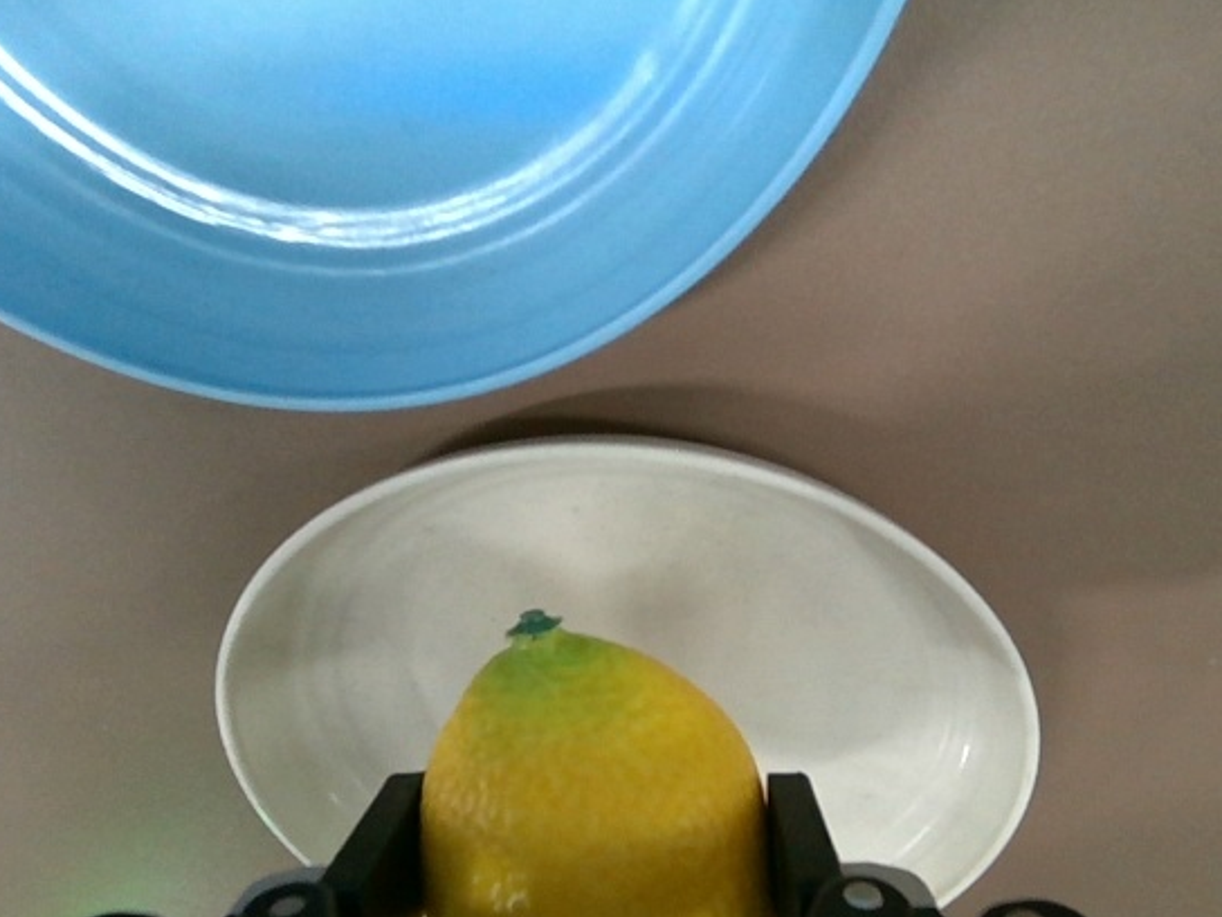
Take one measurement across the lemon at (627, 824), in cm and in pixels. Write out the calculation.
Real size ≈ 5.3 cm
Opposite edges: (421, 824), (764, 824)
Apparent size = 764 - 421 = 343 px
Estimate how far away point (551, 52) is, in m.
0.13
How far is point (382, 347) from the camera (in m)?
0.15
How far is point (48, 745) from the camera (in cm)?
24.1
